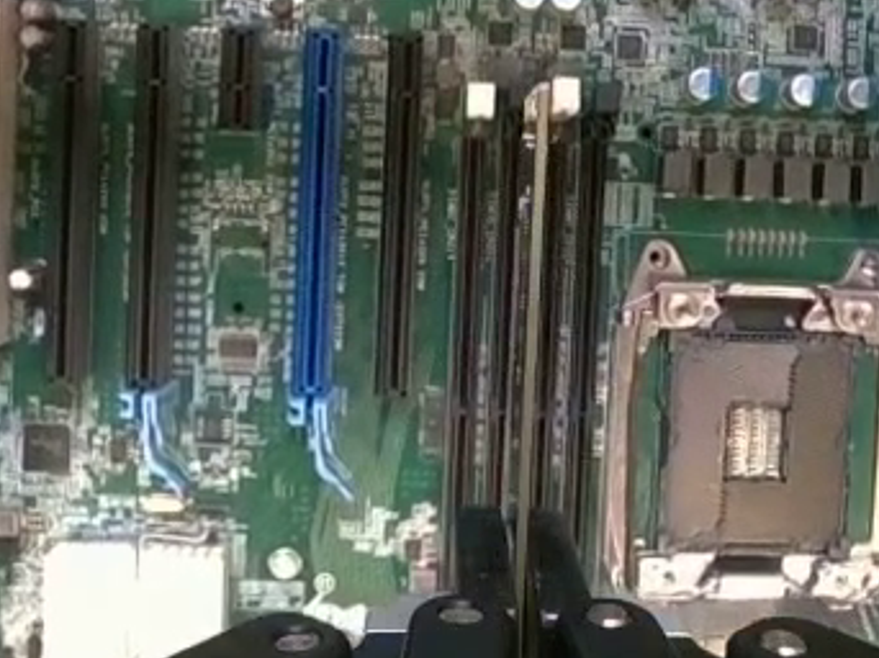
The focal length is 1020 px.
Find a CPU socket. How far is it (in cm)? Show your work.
Position in the image: (756, 425)
Endpoints: (746, 597), (758, 284)
Apparent size = √((758 - 746)² + (597 - 284)²) = 313 px
Real size ≈ 8.1 cm
Depth = focal length × real size / apparent size = 1020 × 8.1 / 313 = 26.4 cm
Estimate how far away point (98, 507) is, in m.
0.258
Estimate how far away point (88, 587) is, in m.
0.250
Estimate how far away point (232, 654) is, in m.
0.097
